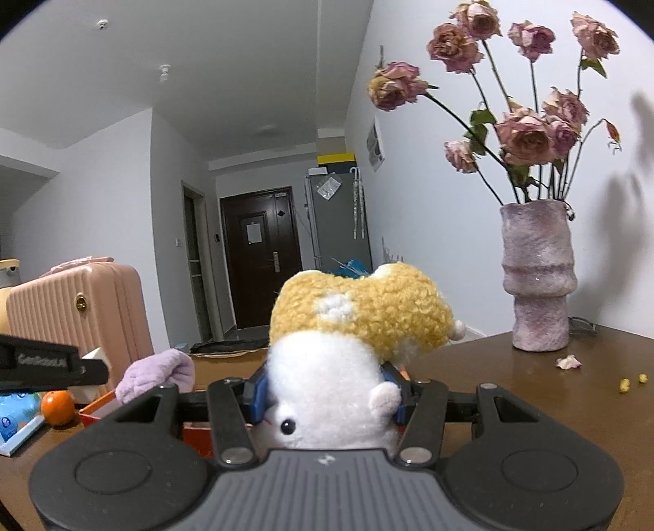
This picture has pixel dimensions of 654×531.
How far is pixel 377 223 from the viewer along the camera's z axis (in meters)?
2.52

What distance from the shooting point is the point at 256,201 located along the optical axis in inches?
181.66

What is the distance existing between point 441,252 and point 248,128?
10.485ft

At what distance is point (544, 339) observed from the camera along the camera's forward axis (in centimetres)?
39.4

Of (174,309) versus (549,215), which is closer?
(549,215)

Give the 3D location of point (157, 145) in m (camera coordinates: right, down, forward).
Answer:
(-1.721, -1.520, 2.461)

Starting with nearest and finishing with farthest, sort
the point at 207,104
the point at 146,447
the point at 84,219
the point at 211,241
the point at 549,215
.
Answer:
the point at 146,447 → the point at 549,215 → the point at 84,219 → the point at 207,104 → the point at 211,241

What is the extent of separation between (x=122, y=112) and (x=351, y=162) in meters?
2.50

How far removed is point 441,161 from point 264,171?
12.996 ft

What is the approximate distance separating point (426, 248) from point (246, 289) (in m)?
3.72

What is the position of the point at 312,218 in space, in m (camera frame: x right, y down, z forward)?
(-0.151, -0.758, 2.946)

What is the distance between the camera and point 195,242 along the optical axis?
372.3 centimetres

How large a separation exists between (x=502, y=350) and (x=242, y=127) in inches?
152.76

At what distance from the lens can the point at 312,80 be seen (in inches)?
97.24

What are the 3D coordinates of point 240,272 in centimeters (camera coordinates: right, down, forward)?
(-138.5, -35.7, 472.2)

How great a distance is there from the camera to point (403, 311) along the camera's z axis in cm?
13.8

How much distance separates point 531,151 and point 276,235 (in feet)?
15.19

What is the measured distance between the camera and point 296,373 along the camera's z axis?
0.356 ft

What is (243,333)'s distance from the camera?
4579 mm

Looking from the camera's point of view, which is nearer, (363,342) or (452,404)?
(452,404)

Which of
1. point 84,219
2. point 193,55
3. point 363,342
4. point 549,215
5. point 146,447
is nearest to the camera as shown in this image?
point 146,447

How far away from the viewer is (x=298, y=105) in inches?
117.64
